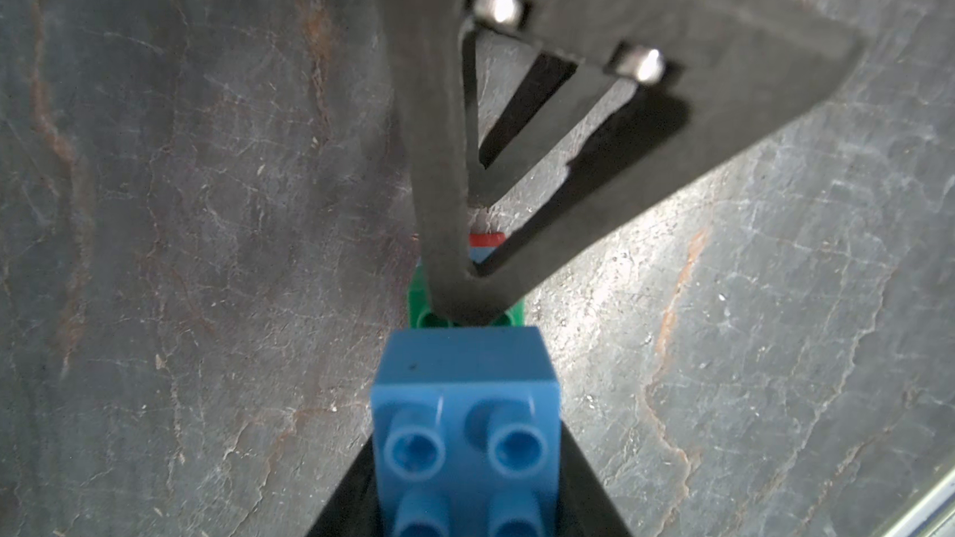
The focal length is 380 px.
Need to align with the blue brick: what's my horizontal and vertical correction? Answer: Right: 0.1 centimetres, up: 3.3 centimetres
